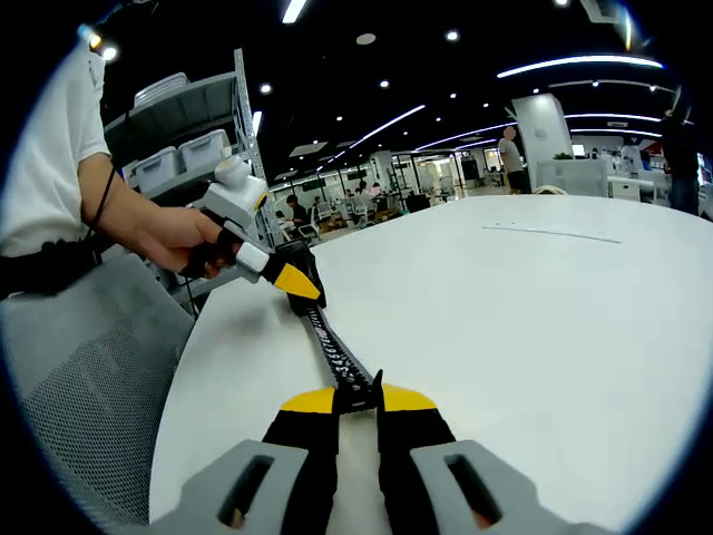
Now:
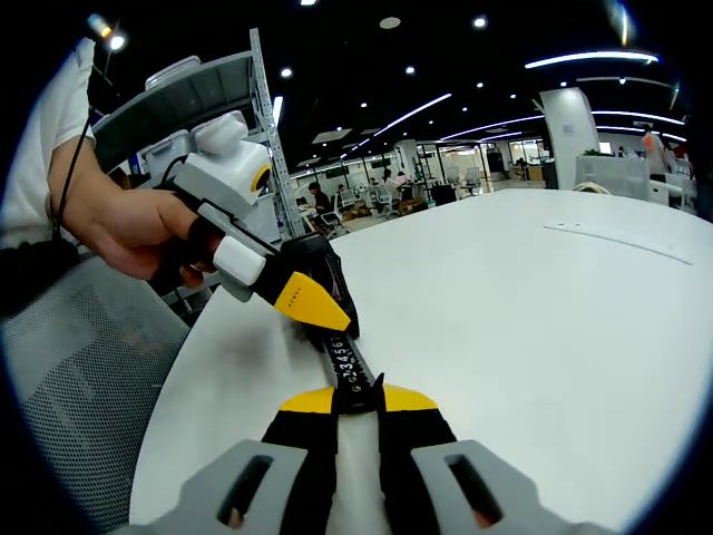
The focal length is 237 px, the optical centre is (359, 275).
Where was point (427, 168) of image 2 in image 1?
[402, 179]
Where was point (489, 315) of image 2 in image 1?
[413, 287]
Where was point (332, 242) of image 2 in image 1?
[312, 250]
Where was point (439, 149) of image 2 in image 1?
[414, 159]
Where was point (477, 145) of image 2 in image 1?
[452, 154]
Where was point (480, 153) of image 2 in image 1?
[455, 161]
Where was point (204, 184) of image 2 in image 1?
[225, 207]
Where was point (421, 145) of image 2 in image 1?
[396, 156]
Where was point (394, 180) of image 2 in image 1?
[370, 191]
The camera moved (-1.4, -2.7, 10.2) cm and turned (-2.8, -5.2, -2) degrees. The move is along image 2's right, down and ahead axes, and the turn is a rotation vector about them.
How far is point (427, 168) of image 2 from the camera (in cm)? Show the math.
In image 1: (402, 179)
Lens distortion: too large to triangulate
Depth: about 507.2 cm
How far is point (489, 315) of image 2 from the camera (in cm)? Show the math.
In image 1: (413, 287)
Lens distortion: too large to triangulate
Depth: about 16.0 cm
